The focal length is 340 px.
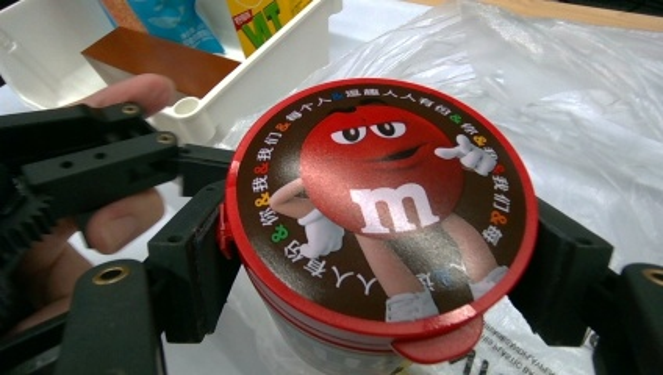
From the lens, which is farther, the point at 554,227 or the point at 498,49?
the point at 498,49

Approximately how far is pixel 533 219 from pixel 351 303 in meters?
0.043

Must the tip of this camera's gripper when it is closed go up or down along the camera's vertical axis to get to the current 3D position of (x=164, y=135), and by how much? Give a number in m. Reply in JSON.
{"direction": "up", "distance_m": 0.028}

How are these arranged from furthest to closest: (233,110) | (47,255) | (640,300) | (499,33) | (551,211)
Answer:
(233,110) → (499,33) → (47,255) → (551,211) → (640,300)

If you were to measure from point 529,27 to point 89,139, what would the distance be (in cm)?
22.0

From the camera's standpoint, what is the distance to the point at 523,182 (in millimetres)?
76

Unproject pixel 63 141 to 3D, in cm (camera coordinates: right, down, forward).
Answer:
(-10.3, -1.8, 13.0)

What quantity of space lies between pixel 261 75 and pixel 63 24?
0.282 meters

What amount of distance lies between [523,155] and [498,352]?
14.4cm

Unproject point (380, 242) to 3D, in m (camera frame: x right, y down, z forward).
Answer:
(0.010, 0.011, 0.067)

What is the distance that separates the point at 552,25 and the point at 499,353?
17.8 cm

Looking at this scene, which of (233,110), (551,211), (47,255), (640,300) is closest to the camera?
(640,300)

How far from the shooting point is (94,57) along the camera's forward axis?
0.303m

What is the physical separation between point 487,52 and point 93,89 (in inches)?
15.40

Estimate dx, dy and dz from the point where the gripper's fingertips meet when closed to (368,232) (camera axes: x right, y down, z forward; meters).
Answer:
(-0.001, 0.002, -0.044)

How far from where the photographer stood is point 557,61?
7.15 inches

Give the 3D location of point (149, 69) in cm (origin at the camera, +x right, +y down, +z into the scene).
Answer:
(-15.2, -9.9, 28.4)

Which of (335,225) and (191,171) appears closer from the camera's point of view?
(335,225)

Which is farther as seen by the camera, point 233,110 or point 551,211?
point 233,110

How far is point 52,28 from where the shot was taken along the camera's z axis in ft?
1.179

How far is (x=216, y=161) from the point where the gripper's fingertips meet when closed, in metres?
0.062

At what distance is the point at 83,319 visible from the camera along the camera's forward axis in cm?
5.3

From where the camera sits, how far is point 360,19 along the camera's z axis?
393mm

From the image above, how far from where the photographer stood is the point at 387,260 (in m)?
0.065

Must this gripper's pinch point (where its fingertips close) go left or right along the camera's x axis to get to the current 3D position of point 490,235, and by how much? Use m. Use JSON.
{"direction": "right", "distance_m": 0.023}

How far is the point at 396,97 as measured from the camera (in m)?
0.090

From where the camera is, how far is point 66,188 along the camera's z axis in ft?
0.373
